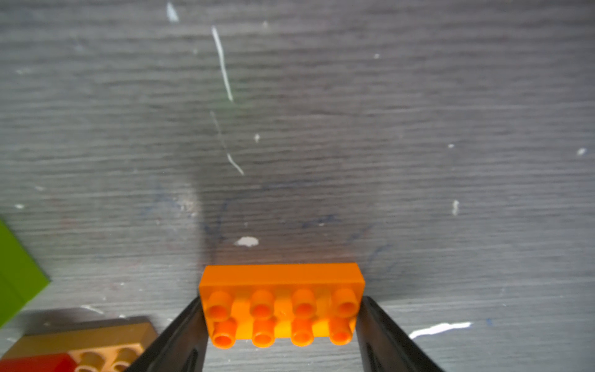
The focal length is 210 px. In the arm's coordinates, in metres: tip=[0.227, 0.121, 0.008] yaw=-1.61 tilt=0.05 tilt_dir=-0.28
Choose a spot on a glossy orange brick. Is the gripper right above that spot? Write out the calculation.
Glossy orange brick: at (279, 276)
Where the gripper would land: (291, 305)
Offset right in the picture ≈ -0.005 m
Offset up in the picture ≈ 0.023 m
Picture right, in the arm's axes = (cos(yaw), sin(yaw)) = (cos(-1.61), sin(-1.61)) = (-0.039, -0.999)
Picture up, in the arm's axes = (-sin(yaw), cos(yaw)) = (0.999, -0.039)
Move = offset right · picture right + offset up · picture up = -0.005 · (-0.039, -0.999) + 0.023 · (0.999, -0.039) = (0.023, 0.004) m
Target = tip + move = (0.227, 0.121) + (0.023, 0.004) = (0.250, 0.125) m
Distance to move = √(0.023² + 0.004²) = 0.023 m
Lined up (within 0.02 m)? 0.023 ≥ 0.02, so no
